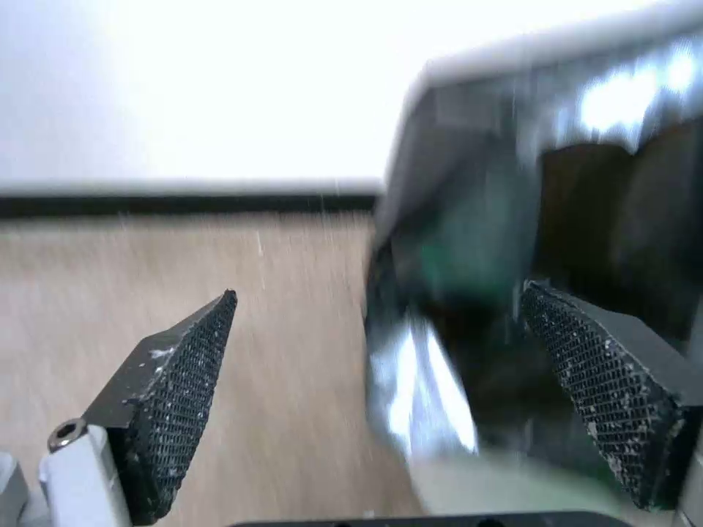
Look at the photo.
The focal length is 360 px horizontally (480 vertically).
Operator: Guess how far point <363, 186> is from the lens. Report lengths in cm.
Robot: 61.7 centimetres.
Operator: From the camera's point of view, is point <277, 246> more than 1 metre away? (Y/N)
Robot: N.
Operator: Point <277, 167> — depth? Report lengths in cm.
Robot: 59.5 centimetres.
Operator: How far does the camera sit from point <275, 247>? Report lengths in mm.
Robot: 592 millimetres.
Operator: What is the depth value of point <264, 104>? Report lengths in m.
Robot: 0.544 metres.
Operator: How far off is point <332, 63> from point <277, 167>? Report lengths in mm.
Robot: 156 millimetres.
